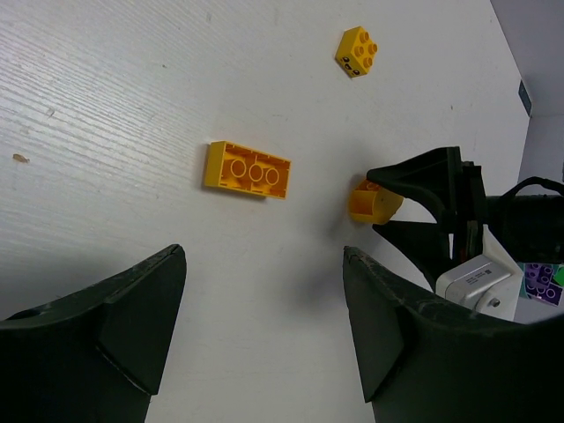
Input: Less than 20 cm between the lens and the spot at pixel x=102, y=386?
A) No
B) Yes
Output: B)
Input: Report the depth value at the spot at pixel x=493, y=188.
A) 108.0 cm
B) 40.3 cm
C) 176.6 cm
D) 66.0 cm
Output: D)
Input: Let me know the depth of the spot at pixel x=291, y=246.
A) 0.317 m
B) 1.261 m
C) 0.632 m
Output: A)
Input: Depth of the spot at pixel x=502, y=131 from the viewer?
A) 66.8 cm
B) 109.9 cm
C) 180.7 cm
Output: A)
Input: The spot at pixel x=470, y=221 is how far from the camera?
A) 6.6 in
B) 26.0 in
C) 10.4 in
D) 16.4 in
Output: C)
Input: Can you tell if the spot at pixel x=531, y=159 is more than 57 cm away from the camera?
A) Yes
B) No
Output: A)
